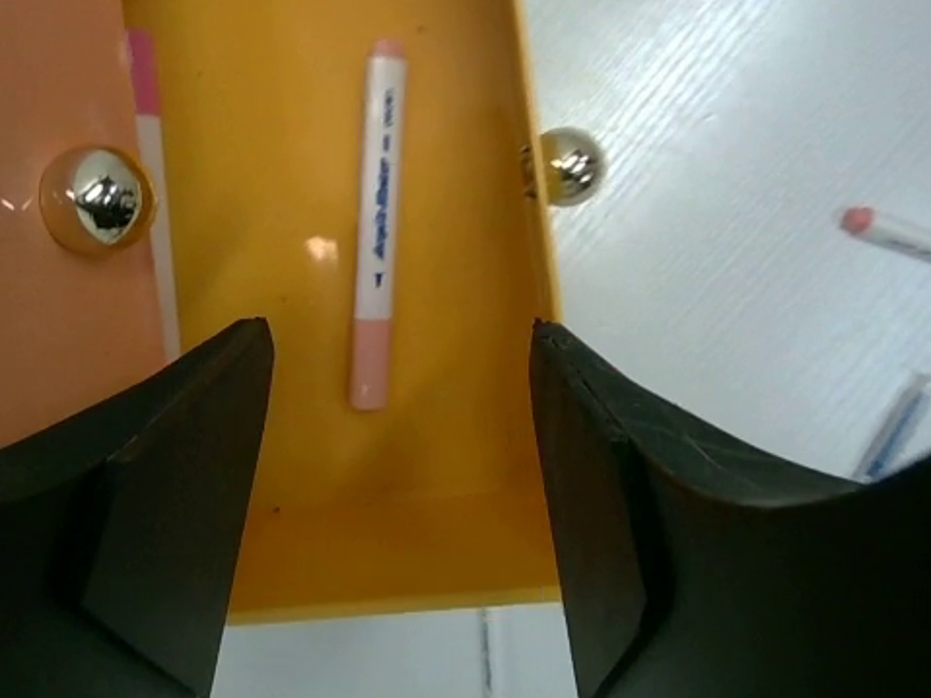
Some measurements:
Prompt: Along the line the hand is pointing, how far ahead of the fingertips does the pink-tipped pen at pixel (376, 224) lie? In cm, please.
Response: 8.7 cm from the fingertips.

